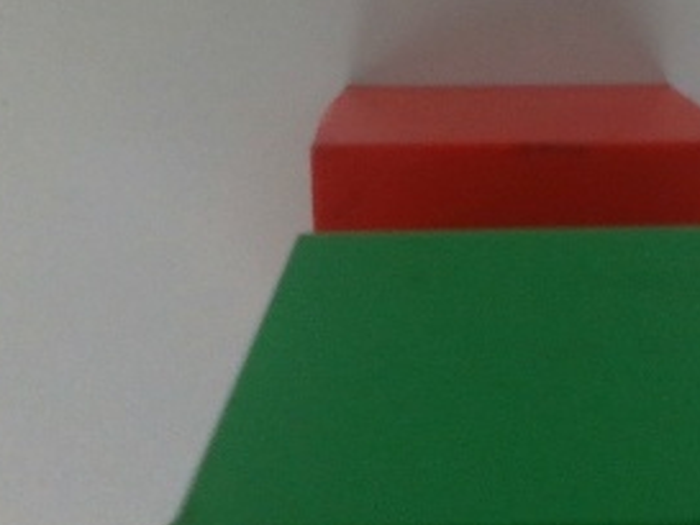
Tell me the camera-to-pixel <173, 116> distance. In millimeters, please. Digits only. 178
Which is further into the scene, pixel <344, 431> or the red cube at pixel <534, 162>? red cube at pixel <534, 162>
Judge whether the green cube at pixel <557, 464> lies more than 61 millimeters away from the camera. yes
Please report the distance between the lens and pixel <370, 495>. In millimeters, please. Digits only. 82
